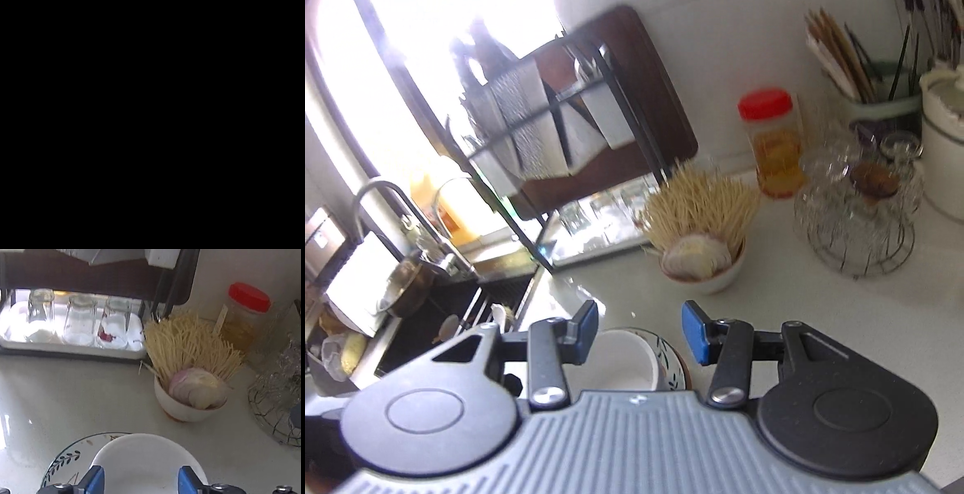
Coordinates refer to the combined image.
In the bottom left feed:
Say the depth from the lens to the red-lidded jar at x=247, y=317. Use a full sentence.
The distance between the lens and the red-lidded jar at x=247, y=317 is 563 millimeters.

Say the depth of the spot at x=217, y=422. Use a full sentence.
The distance between the lens and the spot at x=217, y=422 is 484 millimeters.

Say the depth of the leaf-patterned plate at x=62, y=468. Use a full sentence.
The distance between the lens and the leaf-patterned plate at x=62, y=468 is 299 millimeters.

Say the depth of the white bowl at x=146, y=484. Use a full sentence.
The distance between the lens and the white bowl at x=146, y=484 is 324 millimeters.

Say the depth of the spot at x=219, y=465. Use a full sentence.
The distance between the lens and the spot at x=219, y=465 is 414 millimeters.

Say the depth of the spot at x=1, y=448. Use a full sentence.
The distance between the lens and the spot at x=1, y=448 is 337 millimeters.

